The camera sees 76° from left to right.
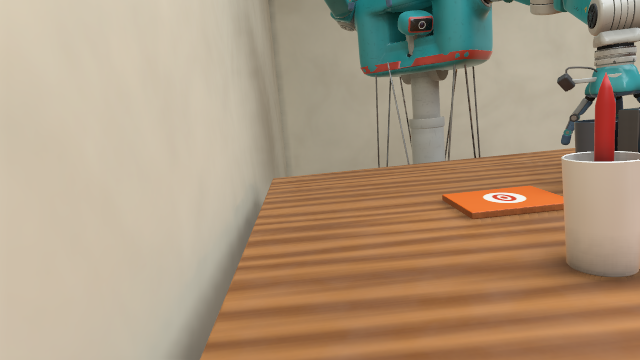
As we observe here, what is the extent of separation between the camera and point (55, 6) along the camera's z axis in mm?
260

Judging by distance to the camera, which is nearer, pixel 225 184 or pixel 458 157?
pixel 225 184

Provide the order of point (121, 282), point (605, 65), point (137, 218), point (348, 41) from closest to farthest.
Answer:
point (121, 282), point (137, 218), point (605, 65), point (348, 41)

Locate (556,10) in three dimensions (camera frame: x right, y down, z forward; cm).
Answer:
(53.1, -38.0, 92.4)

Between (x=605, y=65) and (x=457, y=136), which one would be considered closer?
(x=605, y=65)

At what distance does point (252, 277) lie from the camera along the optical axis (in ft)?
1.531

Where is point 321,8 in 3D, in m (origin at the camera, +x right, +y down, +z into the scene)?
(0.010, -1.184, 2.843)

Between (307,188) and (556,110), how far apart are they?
2783 mm

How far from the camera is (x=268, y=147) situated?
1.687m

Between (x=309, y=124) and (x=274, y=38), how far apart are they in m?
0.640

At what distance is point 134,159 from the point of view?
356 millimetres

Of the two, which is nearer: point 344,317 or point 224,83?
point 344,317

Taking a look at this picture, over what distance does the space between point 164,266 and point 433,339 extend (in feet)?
0.840

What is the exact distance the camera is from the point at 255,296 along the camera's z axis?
0.417 m

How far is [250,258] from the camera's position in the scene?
0.529m

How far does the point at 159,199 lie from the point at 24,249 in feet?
0.645

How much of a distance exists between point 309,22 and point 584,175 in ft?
8.936

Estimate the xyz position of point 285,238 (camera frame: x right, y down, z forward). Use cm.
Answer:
(-5.0, 8.5, 59.8)

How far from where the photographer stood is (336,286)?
42.2cm

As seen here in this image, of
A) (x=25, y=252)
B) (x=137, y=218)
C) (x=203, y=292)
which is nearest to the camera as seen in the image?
(x=25, y=252)

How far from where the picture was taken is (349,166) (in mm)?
3037

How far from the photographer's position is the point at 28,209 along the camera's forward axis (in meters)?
0.216

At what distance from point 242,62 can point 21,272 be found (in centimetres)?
100.6
